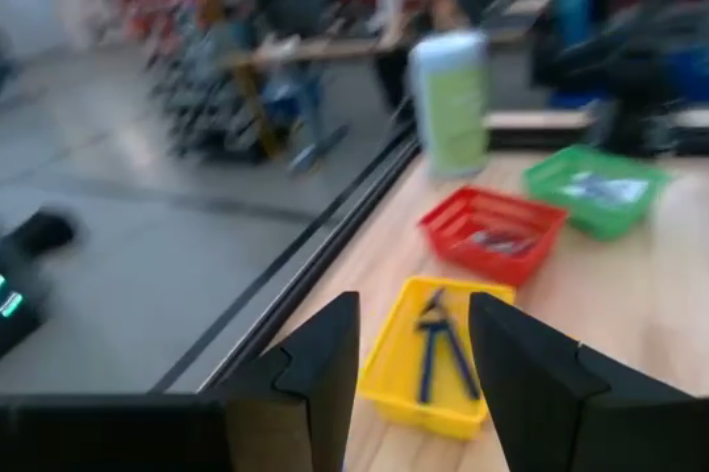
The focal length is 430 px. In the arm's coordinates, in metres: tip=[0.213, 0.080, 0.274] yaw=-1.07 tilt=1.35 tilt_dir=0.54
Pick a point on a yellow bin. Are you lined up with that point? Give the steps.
Yellow bin: pixel (401, 381)
Spot straight below the gripper: below the picture
Offset right in the picture ≈ -0.032 m
Offset up in the picture ≈ 0.199 m
Picture right, in the arm's axes = (cos(yaw), sin(yaw)) = (cos(-1.07), sin(-1.07)) = (0.480, -0.877)
Picture up, in the arm's axes = (-sin(yaw), cos(yaw)) = (0.877, 0.480)
Move = offset right · picture right + offset up · picture up = -0.032 · (0.480, -0.877) + 0.199 · (0.877, 0.480) = (0.159, 0.124) m
Target = tip + move = (0.213, 0.080) + (0.159, 0.124) = (0.372, 0.204) m
Length of the move = √(0.159² + 0.124²) = 0.202 m
Lined up (within 0.02 m)? 0.202 ≥ 0.02, so no
